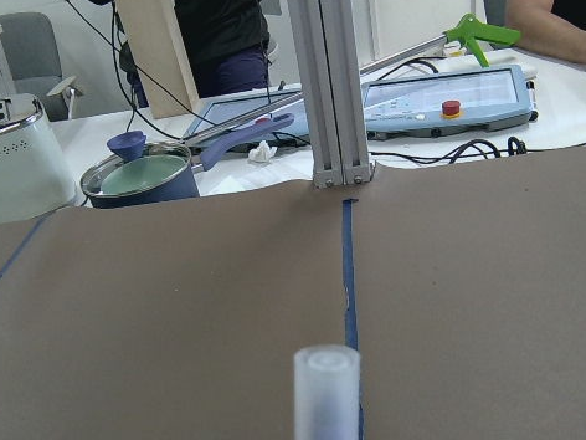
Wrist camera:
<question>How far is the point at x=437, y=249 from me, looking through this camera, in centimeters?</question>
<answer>The camera is 54.3 cm from the point at x=437, y=249.</answer>
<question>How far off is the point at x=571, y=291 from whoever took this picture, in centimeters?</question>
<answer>Roughly 46.5 cm from the viewpoint.</answer>
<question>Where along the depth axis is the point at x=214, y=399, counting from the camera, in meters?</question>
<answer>It's about 0.433 m away.</answer>
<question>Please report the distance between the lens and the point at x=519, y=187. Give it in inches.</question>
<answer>Roughly 24.0 in.</answer>
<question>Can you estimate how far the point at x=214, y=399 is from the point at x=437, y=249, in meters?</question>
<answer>The distance is about 0.251 m.</answer>
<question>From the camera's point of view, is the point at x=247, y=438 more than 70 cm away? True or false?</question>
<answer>False</answer>
